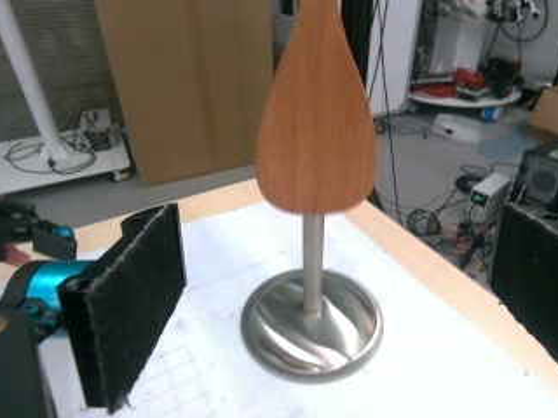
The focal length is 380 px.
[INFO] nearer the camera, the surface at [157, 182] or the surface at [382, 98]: the surface at [157, 182]
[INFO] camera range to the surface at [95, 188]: 1.89 m
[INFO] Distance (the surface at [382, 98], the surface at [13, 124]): 2.15 m
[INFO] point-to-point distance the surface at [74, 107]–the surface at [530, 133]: 2.80 m
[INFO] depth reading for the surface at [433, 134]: 2.35 m
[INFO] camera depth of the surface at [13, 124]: 2.19 m
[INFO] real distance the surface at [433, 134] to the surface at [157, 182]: 1.67 m
